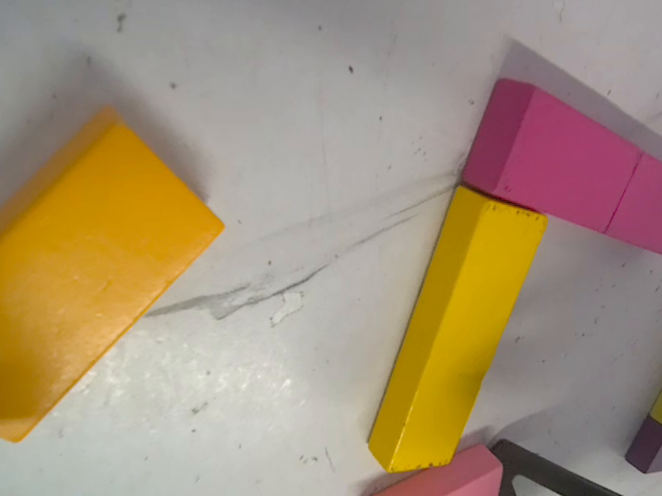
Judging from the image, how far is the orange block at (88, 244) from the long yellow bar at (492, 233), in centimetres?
10.5
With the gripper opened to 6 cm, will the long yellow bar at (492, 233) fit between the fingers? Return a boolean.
True
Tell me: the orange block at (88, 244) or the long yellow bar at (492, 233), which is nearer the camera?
orange block
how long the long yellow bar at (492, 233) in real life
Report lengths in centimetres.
8.9
